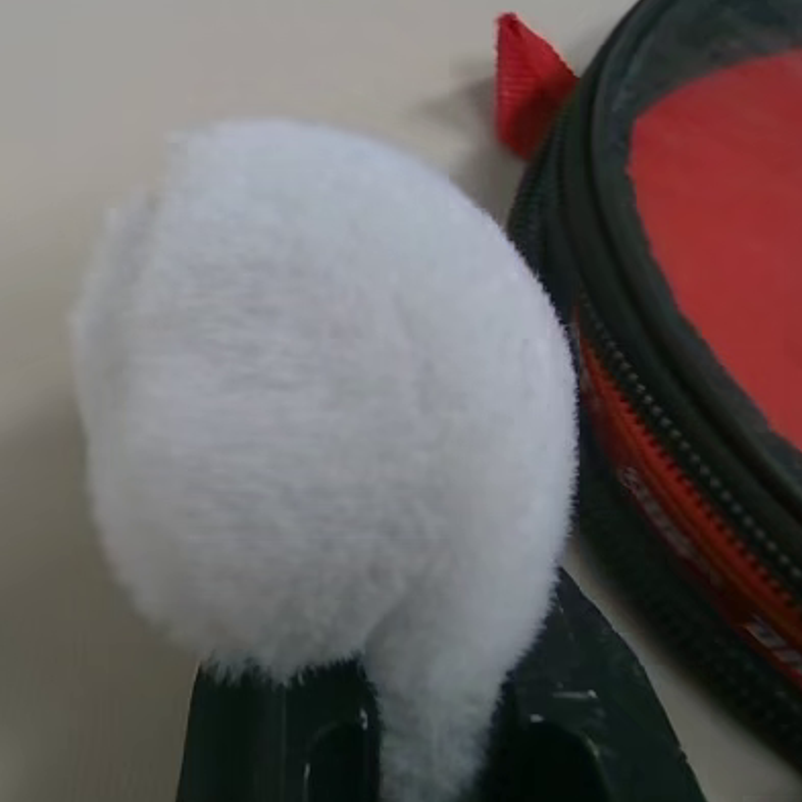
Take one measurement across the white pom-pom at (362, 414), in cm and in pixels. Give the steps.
Real size ≈ 4.1 cm
Edge pixels: (175, 639), (507, 241)
Size in the image = √((507 - 175)² + (639 - 241)²) = 518 px
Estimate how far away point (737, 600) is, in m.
0.095
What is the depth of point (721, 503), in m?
0.091
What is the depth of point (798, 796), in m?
0.097
